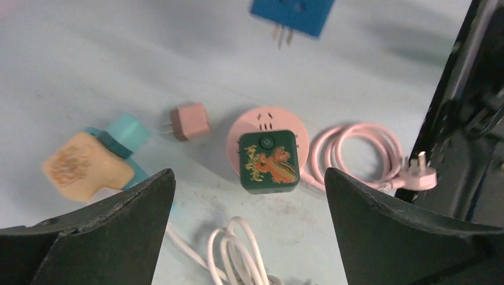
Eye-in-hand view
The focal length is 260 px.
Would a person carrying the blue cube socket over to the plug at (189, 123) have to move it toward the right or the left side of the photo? left
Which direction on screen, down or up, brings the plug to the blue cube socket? up
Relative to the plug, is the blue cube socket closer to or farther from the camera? closer
